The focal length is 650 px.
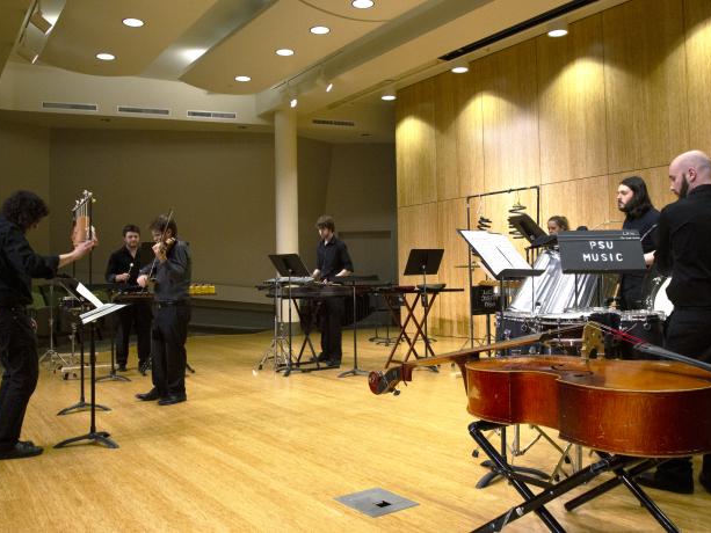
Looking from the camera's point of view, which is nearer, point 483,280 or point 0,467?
point 0,467

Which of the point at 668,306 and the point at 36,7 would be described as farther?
the point at 36,7

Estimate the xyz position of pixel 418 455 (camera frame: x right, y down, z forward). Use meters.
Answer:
(0.34, 1.02, 3.49)

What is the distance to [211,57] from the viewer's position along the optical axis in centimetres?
806

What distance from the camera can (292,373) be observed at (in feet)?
21.5

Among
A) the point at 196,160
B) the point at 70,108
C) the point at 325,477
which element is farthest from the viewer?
the point at 196,160

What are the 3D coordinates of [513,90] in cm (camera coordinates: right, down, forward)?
(210, -234, 862)

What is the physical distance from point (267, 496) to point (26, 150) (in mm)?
9503

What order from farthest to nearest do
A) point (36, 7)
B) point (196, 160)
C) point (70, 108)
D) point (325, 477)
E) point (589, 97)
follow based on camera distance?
point (196, 160) > point (70, 108) > point (589, 97) > point (36, 7) > point (325, 477)

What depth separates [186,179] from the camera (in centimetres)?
1161

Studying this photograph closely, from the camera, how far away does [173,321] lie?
4974 millimetres

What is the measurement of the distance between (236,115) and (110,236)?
3.09 m

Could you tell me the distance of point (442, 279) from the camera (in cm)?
978

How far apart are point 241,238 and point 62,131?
11.5 ft

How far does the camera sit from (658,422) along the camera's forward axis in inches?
63.4

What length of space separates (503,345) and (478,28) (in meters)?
6.23

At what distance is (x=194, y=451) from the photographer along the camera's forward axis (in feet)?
12.2

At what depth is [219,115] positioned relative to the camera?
35.1 ft

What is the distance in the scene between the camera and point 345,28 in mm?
7183

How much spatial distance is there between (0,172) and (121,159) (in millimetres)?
1822

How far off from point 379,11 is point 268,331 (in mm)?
6686

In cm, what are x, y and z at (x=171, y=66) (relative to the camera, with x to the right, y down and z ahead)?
(-276, -300, 978)

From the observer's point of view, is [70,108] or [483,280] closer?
[483,280]
